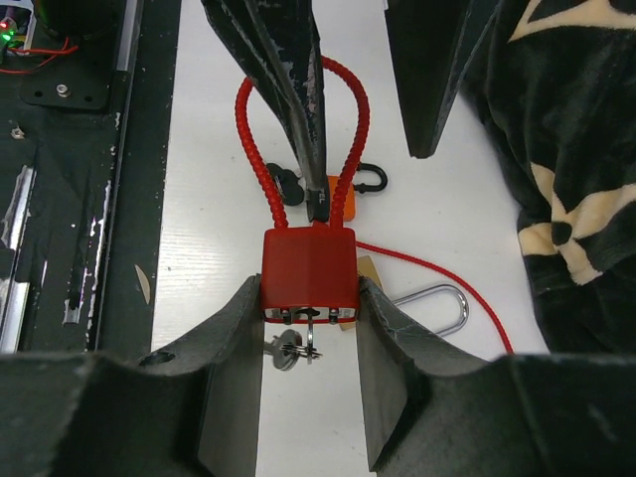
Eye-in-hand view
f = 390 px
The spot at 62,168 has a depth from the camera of 0.328 m.
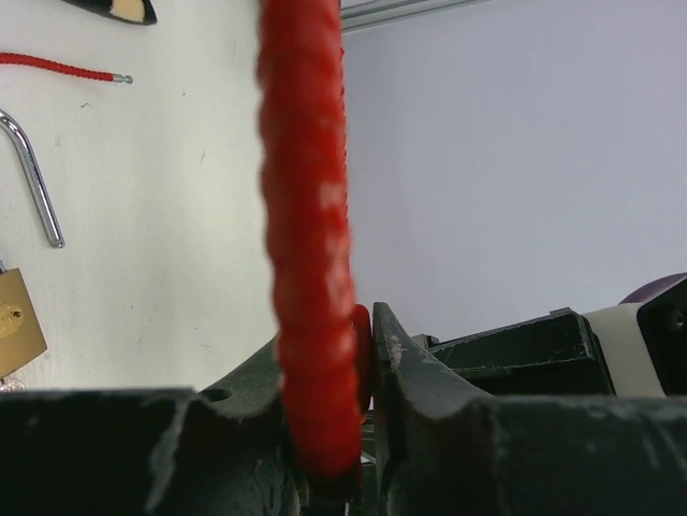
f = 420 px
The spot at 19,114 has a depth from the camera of 0.225 m.
